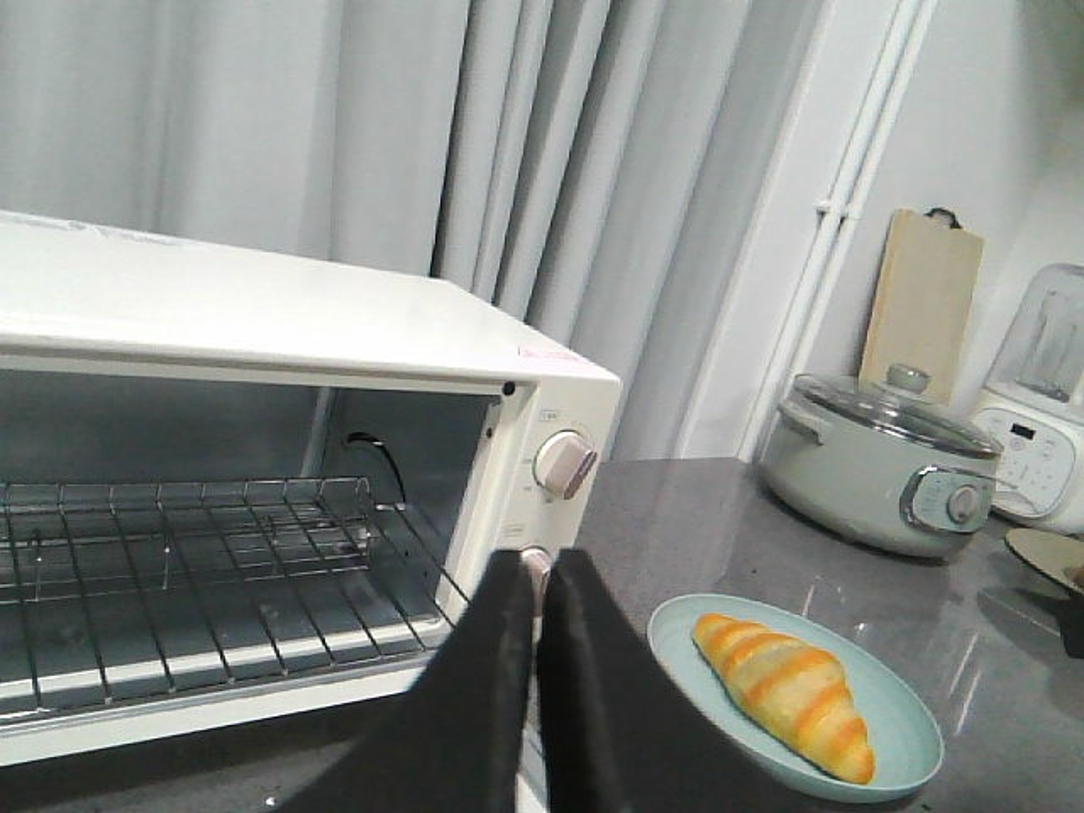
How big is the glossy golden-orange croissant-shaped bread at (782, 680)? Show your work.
Real size ~ 14.0 cm
Opposite edges: (700, 620), (868, 743)
Size in pixels = sqrt((868 - 700)**2 + (743 - 620)**2) = 208 px
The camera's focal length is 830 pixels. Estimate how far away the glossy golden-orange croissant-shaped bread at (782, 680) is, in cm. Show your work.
Depth = focal length * real size / size in pixels = 830 * 14.0 / 208 = 55.9 cm
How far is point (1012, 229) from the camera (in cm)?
130.0
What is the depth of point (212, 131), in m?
0.599
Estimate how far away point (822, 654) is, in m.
0.557
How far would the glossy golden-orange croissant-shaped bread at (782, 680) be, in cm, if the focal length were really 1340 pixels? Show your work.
Depth = focal length * real size / size in pixels = 1340 * 14.0 / 208 = 90.2 cm
